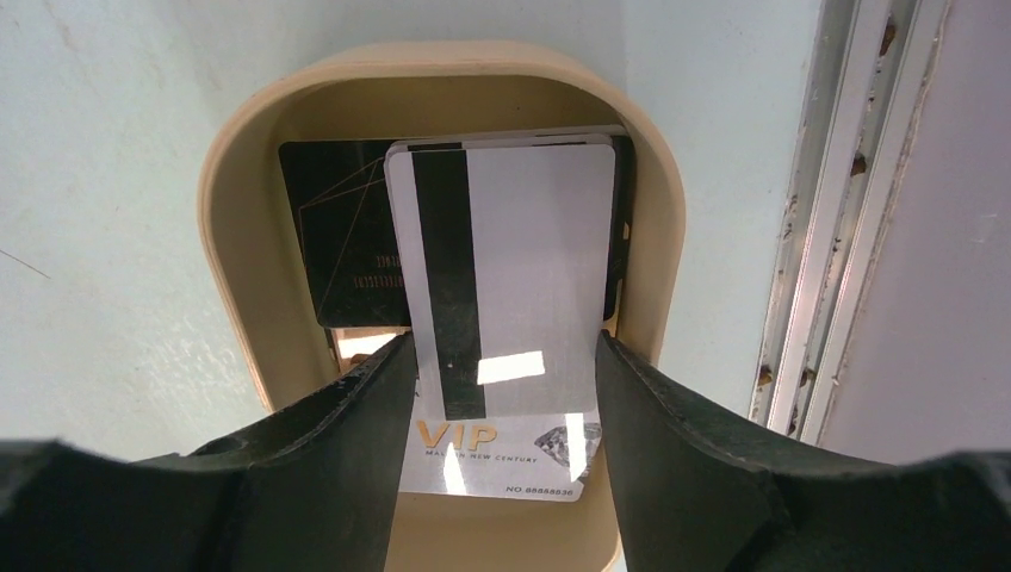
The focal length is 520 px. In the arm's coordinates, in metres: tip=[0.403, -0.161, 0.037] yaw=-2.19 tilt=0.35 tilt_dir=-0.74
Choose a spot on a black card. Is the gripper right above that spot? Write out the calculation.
Black card: at (340, 250)
Going straight down, the gripper lands at: (504, 343)
Offset right in the image ~ -0.043 m
Offset up in the image ~ 0.029 m
Image right, in the arm's axes = (cos(yaw), sin(yaw)) = (cos(-2.19), sin(-2.19)) = (-0.580, -0.814)
Image up, in the arm's axes = (-sin(yaw), cos(yaw)) = (0.814, -0.580)
Move = offset right * image right + offset up * image up = -0.043 * (-0.580, -0.814) + 0.029 * (0.814, -0.580) = (0.049, 0.018) m
New position = tip + move = (0.403, -0.161) + (0.049, 0.018) = (0.452, -0.143) m
Distance to move = sqrt(0.049**2 + 0.018**2) = 0.052 m
Lined up (within 0.02 m)? 0.052 >= 0.02, so no
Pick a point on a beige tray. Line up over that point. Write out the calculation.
Beige tray: at (227, 238)
Going straight down, the gripper lands at: (504, 343)
Offset right in the image ~ -0.061 m
Offset up in the image ~ 0.044 m
Image right, in the arm's axes = (cos(yaw), sin(yaw)) = (cos(-2.19), sin(-2.19)) = (-0.580, -0.814)
Image up, in the arm's axes = (-sin(yaw), cos(yaw)) = (0.814, -0.580)
Move = offset right * image right + offset up * image up = -0.061 * (-0.580, -0.814) + 0.044 * (0.814, -0.580) = (0.071, 0.024) m
New position = tip + move = (0.403, -0.161) + (0.071, 0.024) = (0.474, -0.137) m
Distance to move = sqrt(0.071**2 + 0.024**2) = 0.075 m
Lined up to begin with (within 0.02 m)? 0.075 >= 0.02, so no
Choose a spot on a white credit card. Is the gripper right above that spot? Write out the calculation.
White credit card: at (525, 238)
Going straight down, the gripper lands at: (504, 343)
Offset right in the image ~ 0.004 m
Offset up in the image ~ 0.034 m
Image right, in the arm's axes = (cos(yaw), sin(yaw)) = (cos(-2.19), sin(-2.19)) = (-0.580, -0.814)
Image up, in the arm's axes = (-sin(yaw), cos(yaw)) = (0.814, -0.580)
Move = offset right * image right + offset up * image up = 0.004 * (-0.580, -0.814) + 0.034 * (0.814, -0.580) = (0.025, -0.023) m
New position = tip + move = (0.403, -0.161) + (0.025, -0.023) = (0.428, -0.184) m
Distance to move = sqrt(0.025**2 + (-0.023)**2) = 0.034 m
Lined up (within 0.02 m)? 0.034 >= 0.02, so no
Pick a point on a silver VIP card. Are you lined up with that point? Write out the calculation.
Silver VIP card: at (501, 459)
Going straight down, the gripper lands at: (504, 343)
Offset right in the image ~ -0.001 m
Offset up in the image ~ -0.052 m
Image right, in the arm's axes = (cos(yaw), sin(yaw)) = (cos(-2.19), sin(-2.19)) = (-0.580, -0.814)
Image up, in the arm's axes = (-sin(yaw), cos(yaw)) = (0.814, -0.580)
Move = offset right * image right + offset up * image up = -0.001 * (-0.580, -0.814) + (-0.052) * (0.814, -0.580) = (-0.042, 0.031) m
New position = tip + move = (0.403, -0.161) + (-0.042, 0.031) = (0.361, -0.130) m
Distance to move = sqrt((-0.042)**2 + 0.031**2) = 0.052 m
Lined up (within 0.02 m)? 0.052 >= 0.02, so no
